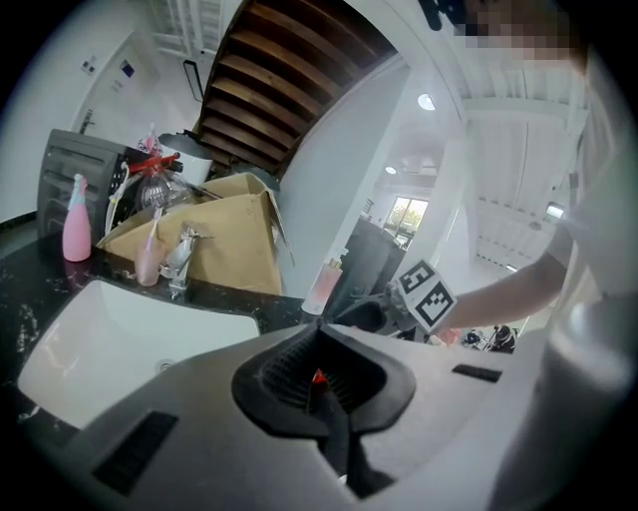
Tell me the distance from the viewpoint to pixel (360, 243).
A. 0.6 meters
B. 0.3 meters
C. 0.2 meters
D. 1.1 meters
D.
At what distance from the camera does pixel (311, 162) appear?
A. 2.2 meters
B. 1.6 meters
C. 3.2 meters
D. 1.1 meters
B.
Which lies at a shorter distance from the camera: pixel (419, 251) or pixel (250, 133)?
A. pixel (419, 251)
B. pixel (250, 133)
A.
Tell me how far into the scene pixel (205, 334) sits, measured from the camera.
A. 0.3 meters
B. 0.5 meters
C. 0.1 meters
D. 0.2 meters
A.
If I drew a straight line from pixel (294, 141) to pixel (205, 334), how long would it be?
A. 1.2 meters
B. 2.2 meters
B.
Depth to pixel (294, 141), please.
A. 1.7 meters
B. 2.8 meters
A.
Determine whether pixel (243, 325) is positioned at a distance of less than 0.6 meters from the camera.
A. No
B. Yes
B.
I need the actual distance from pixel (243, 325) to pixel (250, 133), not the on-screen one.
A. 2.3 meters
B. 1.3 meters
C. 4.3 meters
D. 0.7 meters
A.
